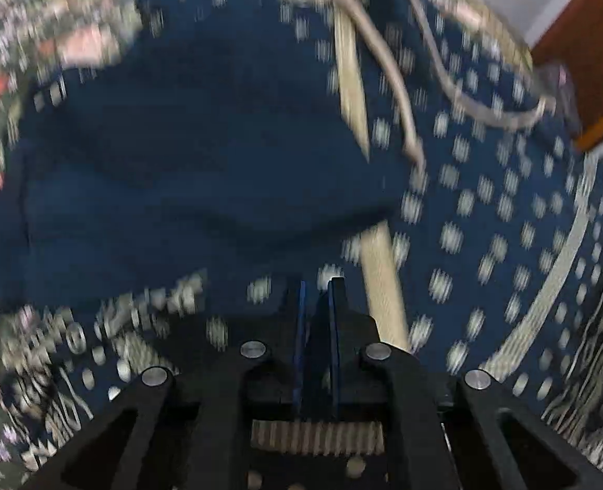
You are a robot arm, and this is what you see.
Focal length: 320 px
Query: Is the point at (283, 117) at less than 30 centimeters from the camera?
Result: Yes
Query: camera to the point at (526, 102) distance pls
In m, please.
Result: Looks like 0.197 meters.
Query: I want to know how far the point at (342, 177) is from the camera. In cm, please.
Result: Approximately 15.6 centimeters.
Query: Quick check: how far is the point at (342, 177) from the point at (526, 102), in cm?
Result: Around 18.7 centimeters.
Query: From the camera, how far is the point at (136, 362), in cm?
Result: The point at (136, 362) sits about 11.3 centimeters away.
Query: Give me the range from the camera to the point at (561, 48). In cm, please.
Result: That's 121.1 centimeters.
